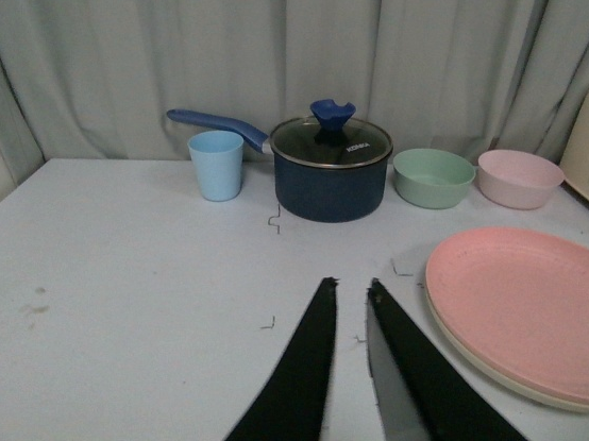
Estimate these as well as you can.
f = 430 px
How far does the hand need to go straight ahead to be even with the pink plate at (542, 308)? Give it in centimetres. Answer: 23.5 cm
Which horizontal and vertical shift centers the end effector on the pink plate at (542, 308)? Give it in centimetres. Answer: 23.6 cm to the right; 24.9 cm down
